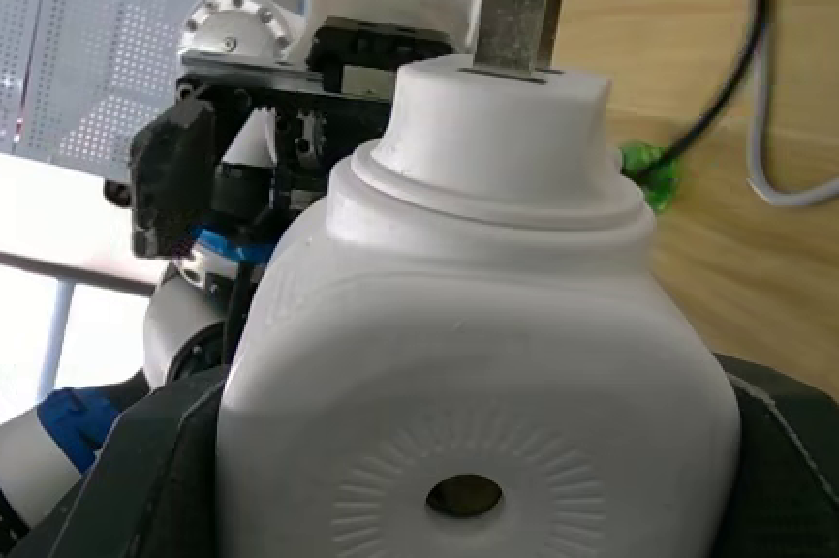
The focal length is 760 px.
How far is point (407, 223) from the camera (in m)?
0.08
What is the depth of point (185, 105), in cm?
18.0
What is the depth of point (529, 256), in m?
0.08
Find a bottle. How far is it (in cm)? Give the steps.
Pixel: (477, 427)
Edges: (241, 350), (738, 424)
Size in pixels = sqrt((738 - 241)**2 + (424 - 350)**2) = 502 px
True size ~ 5.2 cm
Distance from the camera = focal length * true size / size in pixels = 760 * 5.2 / 502 = 7.9 cm
